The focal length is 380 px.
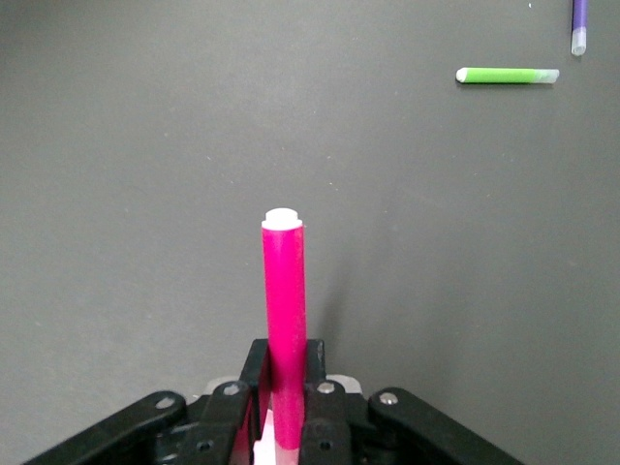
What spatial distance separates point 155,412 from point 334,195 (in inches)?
10.45

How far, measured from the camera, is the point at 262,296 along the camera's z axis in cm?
30.4

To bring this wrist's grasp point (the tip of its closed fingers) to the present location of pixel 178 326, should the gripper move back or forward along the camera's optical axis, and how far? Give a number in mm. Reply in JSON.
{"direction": "forward", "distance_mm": 120}

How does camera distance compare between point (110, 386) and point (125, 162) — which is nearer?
point (110, 386)

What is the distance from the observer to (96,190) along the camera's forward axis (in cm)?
31.0

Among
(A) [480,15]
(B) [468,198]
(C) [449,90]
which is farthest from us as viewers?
(A) [480,15]

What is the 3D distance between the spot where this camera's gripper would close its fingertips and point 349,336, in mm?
147

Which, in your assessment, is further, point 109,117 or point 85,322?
point 109,117

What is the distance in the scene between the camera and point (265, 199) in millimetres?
334

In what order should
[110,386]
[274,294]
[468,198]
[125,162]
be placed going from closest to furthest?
[274,294] < [110,386] < [125,162] < [468,198]

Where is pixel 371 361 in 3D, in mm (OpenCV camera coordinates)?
(47, 100, 300)

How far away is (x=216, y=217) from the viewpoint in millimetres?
320

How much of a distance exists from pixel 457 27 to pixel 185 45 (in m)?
0.323

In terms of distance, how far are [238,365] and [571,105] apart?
473 millimetres

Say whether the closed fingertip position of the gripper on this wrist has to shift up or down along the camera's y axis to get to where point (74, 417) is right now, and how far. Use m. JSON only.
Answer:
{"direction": "down", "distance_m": 0.060}

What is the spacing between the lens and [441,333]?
31.8cm

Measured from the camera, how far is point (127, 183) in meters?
0.317

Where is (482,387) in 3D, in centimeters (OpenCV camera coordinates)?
(14.0, 12.5, 30.8)

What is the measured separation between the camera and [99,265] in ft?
0.951

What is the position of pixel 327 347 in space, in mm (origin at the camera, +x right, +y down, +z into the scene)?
(12, 88, 299)

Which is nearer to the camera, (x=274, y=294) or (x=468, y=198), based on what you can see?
(x=274, y=294)

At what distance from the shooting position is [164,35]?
37.6 centimetres

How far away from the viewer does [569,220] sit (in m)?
0.385

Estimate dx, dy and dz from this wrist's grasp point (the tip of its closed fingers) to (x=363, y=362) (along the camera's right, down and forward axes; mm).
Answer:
(51, 38, 135)

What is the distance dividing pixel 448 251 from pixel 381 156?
11.2 centimetres

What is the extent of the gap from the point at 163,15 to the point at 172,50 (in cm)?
4.8

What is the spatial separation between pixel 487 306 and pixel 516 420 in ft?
0.307
